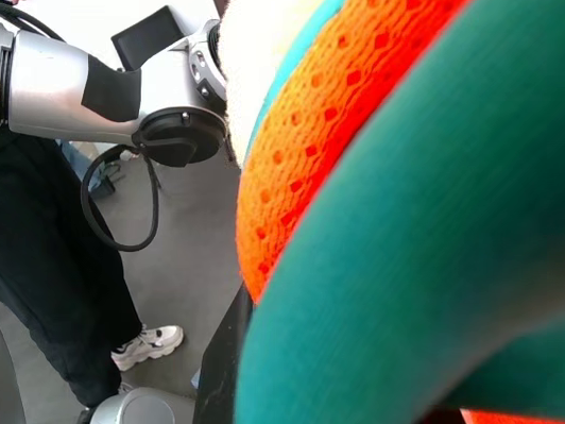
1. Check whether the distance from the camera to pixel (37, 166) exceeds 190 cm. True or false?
False
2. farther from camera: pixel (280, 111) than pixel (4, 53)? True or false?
False
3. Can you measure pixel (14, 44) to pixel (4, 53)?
Roughly 1.0 cm
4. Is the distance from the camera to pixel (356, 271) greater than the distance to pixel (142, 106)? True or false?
False
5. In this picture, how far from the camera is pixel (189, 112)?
Roughly 30.0 cm
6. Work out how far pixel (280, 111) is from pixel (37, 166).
Roughly 92.6 cm
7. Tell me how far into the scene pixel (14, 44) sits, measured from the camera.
Roughly 26.9 cm
